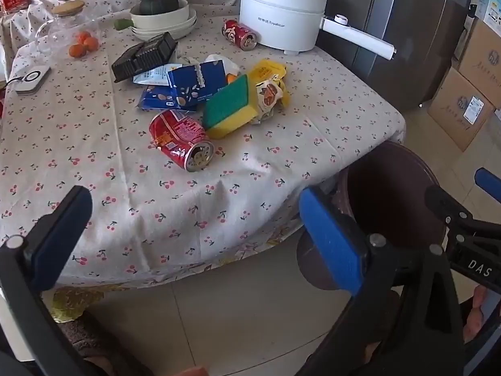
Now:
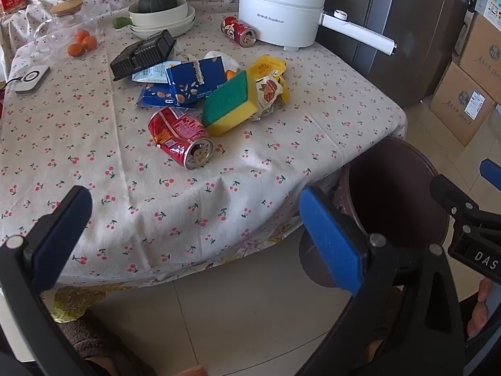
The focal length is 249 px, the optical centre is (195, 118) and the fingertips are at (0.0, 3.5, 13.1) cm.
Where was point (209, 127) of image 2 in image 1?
[209, 130]
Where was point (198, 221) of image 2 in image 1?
[197, 223]
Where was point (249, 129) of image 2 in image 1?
[249, 132]
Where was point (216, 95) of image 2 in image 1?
[217, 98]
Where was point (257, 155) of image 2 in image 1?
[257, 158]
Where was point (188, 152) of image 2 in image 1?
[188, 155]
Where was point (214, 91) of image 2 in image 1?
[215, 94]
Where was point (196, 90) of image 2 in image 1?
[197, 93]
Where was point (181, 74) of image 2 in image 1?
[182, 77]
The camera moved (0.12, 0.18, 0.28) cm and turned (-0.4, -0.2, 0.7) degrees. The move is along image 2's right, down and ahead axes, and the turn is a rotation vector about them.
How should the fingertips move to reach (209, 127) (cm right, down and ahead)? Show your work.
In image 1: (209, 130)
Lens distortion: small
With the camera's turn undone = (209, 130) rotated by (0.4, 0.2, -0.7) degrees = (210, 128)
Disparity in x = 210 - 209 = 1 px, too small to triangulate
Depth ≈ 34.7 cm
Right of the camera = (x - centre x) · depth / focal length = (209 - 195) · 34.7 / 249 = 2.0 cm
Down from the camera = (y - centre y) · depth / focal length = (127 - 118) · 34.7 / 249 = 1.3 cm
Offset = (right, down, depth) - fingertips = (2.0, 1.3, 34.7) - (0.0, 3.5, 13.1) = (2.0, -2.2, 21.6) cm
Between the fingers? no
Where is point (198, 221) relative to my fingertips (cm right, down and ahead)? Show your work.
In image 1: (197, 223)
Lens distortion: small
With the camera's turn undone = (197, 223) rotated by (0.4, 0.2, -0.7) degrees = (199, 221)
Disparity in x = 199 - 198 = 1 px, too small to triangulate
Depth ≈ 28.2 cm
Right of the camera ≈ 0.4 cm
Down from the camera ≈ 12.4 cm
Offset = (right, down, depth) - fingertips = (0.4, 12.4, 28.2) - (0.0, 3.5, 13.1) = (0.4, 8.9, 15.1) cm
Between the fingers? no
